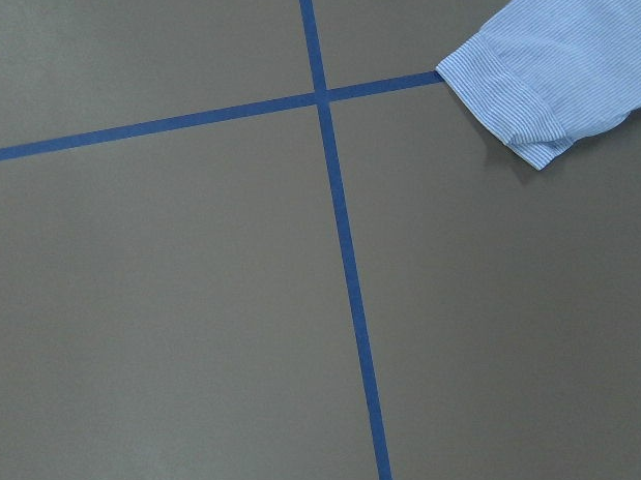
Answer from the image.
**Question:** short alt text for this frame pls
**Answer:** Light blue fabric on a gray surface with crossing blue lines

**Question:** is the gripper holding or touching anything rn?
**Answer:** nothing visible in its grip

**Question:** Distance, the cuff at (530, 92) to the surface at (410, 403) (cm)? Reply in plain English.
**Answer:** A string stretched from the cuff at (530, 92) to the surface at (410, 403) would measure 26.1 cm.

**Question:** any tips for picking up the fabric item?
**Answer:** Pinch a raised fold or edge and lift slowly so it doesn't slip out.

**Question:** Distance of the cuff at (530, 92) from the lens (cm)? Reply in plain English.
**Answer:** Relative to the camera, the cuff at (530, 92) sits at a depth of 37.2 cm.

